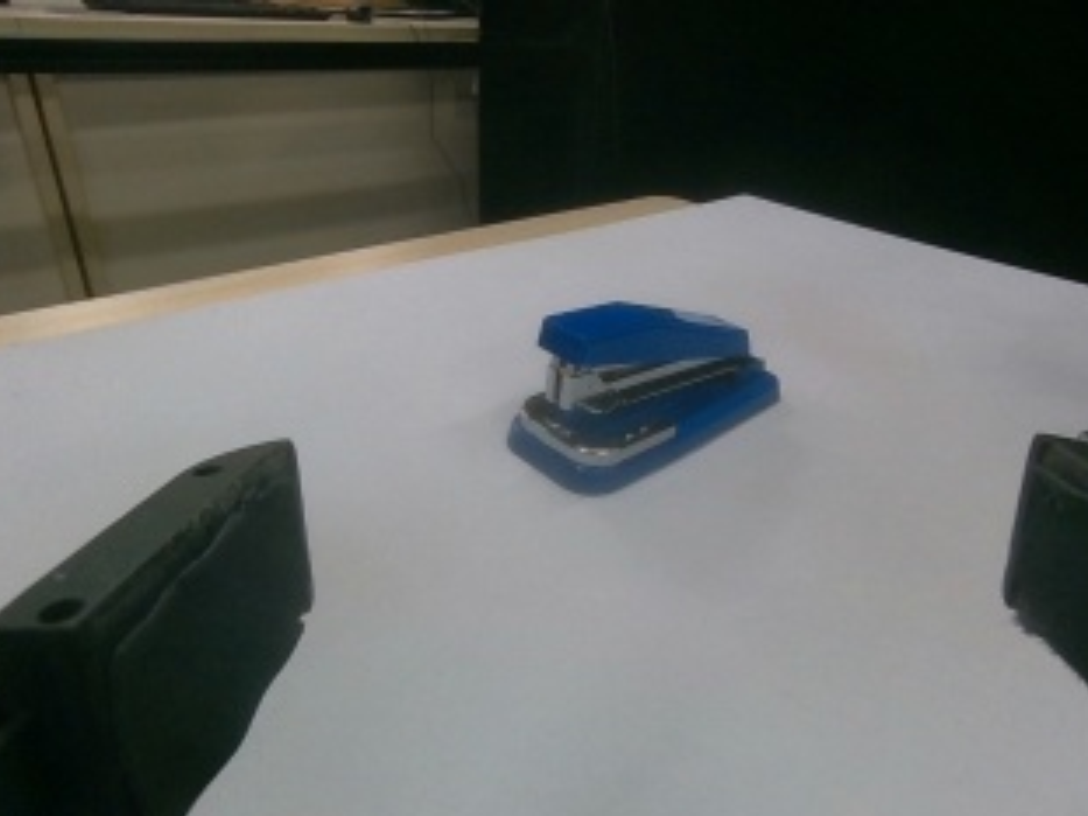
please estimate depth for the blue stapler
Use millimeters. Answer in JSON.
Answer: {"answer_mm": 323}
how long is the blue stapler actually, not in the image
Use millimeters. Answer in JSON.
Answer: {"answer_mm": 111}
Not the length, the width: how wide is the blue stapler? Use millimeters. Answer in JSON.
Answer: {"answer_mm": 70}
